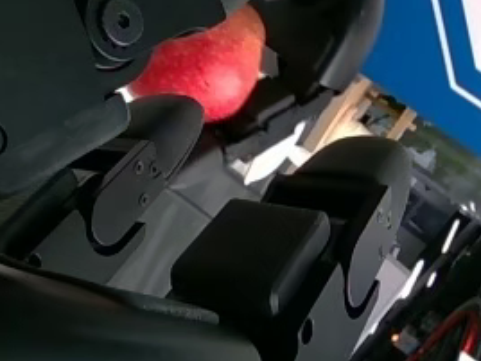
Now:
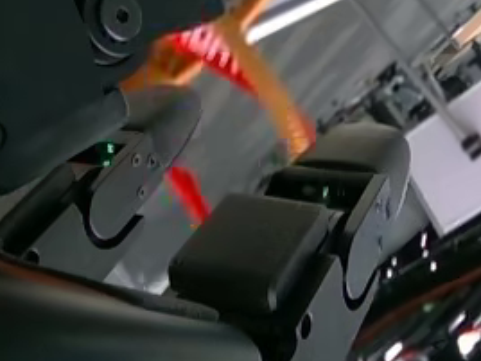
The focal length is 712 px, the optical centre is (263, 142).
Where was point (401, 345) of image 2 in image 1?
out of view
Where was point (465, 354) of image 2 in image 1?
out of view
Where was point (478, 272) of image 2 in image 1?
out of view
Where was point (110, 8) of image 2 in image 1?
on the gripper
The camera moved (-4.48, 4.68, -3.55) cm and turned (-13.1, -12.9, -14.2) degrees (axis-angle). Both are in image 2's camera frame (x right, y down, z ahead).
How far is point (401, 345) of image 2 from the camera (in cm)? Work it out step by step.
In image 1: out of view, so can't triangulate
Estimated depth ≈ 527.6 cm
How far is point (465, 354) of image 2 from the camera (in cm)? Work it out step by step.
In image 1: out of view, so can't triangulate
Estimated depth ≈ 488.6 cm
